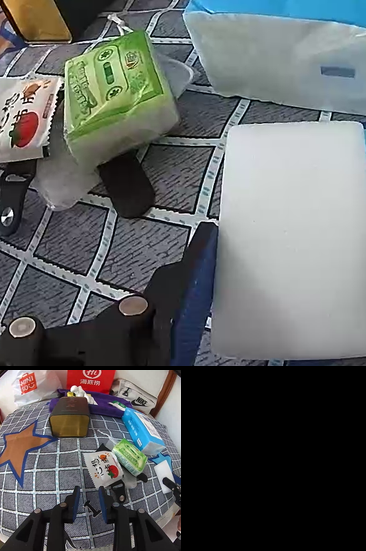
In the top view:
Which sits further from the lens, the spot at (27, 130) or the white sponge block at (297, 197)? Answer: The spot at (27, 130)
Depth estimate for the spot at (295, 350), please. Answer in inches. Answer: 3.8 inches
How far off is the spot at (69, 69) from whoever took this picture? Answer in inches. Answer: 8.3 inches
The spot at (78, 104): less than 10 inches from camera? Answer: Yes
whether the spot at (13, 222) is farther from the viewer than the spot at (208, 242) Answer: Yes
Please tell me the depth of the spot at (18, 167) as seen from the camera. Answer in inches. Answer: 8.2 inches
